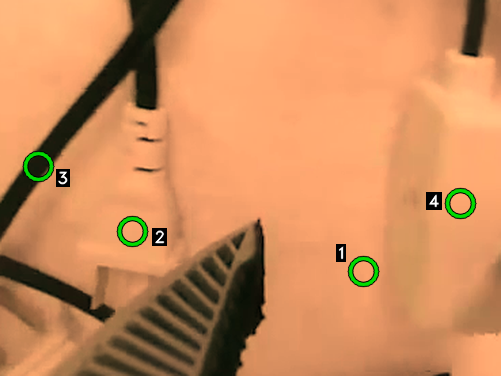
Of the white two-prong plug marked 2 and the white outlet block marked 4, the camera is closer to the white outlet block.
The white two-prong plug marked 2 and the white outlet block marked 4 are 71 millimeters apart.
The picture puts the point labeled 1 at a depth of 148 millimeters.
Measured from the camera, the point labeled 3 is 130 millimeters away.
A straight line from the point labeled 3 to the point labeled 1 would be 77 millimeters long.
